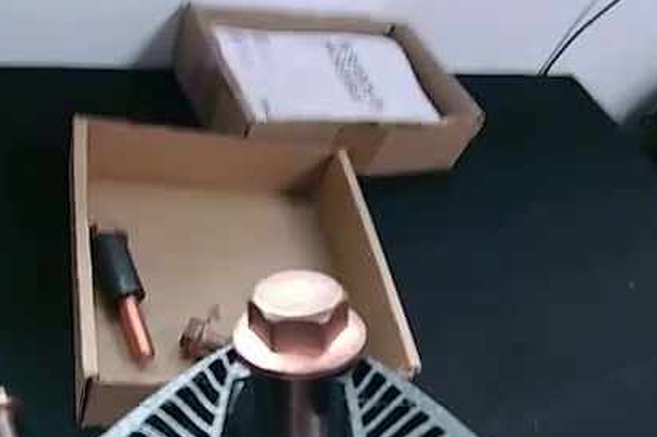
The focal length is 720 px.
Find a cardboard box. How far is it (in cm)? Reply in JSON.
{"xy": [218, 212], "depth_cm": 42.0}
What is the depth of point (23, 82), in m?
0.448
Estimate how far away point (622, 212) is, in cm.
58.2
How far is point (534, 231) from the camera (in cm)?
52.2
